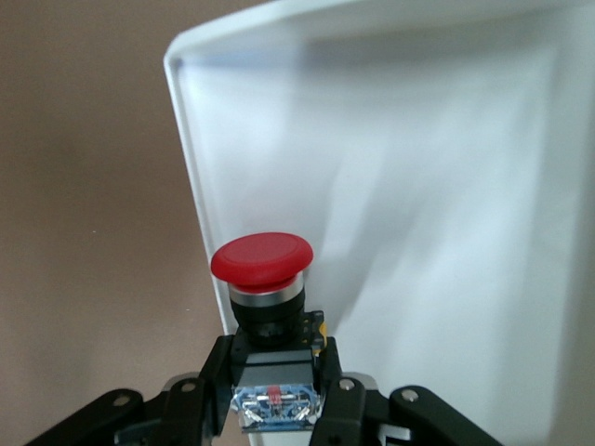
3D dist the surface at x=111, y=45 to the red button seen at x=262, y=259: 23.5 centimetres
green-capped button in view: NO
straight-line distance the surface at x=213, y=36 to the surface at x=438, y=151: 15.5 centimetres
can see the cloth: NO
